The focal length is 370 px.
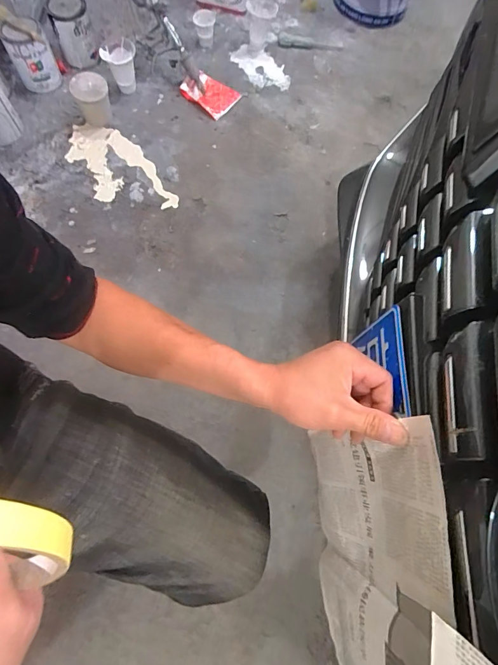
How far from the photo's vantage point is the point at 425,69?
4.206 ft

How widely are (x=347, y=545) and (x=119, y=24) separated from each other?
158.1 cm

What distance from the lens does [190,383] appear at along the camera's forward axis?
1.354 feet

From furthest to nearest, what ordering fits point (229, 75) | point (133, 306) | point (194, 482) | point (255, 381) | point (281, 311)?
point (229, 75)
point (281, 311)
point (194, 482)
point (133, 306)
point (255, 381)

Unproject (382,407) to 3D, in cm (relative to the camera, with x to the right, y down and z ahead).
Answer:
(12.5, 7.0, 34.9)

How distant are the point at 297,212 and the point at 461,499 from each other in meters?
0.897

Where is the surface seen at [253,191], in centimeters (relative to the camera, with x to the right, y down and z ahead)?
(1.2, -39.9, 105.5)

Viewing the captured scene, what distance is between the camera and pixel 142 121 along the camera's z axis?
1084 mm

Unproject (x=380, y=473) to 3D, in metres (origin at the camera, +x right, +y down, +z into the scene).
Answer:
(0.130, 0.140, 0.368)

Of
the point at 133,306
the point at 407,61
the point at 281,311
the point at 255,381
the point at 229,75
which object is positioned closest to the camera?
the point at 255,381

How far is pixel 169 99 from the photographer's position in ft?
3.724

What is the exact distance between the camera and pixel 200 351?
0.389 meters

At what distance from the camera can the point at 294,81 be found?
1.220 meters

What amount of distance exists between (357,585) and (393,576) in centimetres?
7.4

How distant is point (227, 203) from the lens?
1.032 m

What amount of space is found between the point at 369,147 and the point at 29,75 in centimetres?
99.9

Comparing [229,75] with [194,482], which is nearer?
[194,482]

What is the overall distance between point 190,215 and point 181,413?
0.526 m

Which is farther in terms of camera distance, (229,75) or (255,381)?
(229,75)

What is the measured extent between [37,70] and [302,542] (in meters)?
1.376

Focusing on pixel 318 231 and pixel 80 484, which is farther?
pixel 318 231

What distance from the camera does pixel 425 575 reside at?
0.281m

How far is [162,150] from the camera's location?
1.065 metres
